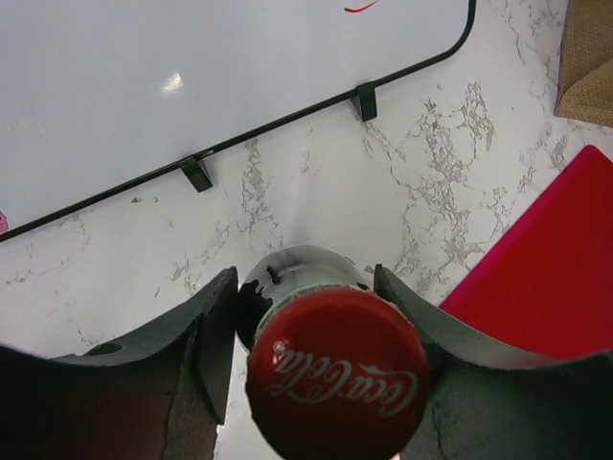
Tell me the distance from the camera to the red cap located at 335,374. [inches] Roughly is fine. Write numbers in words.
three inches
If I'm looking through this camera, how far away is the point at 312,332 (inches)? Roughly is fine. Write numbers in words.
three inches
Does the gap between the lens and the point at 130,275 exceed 6 inches? (Y/N)
Y
